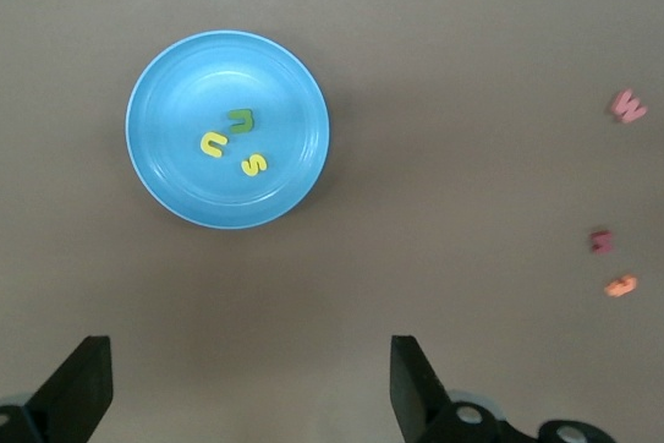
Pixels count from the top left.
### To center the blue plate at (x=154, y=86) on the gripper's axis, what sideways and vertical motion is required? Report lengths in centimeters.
left 11.4, up 11.4

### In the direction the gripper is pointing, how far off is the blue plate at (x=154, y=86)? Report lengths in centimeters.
30.5

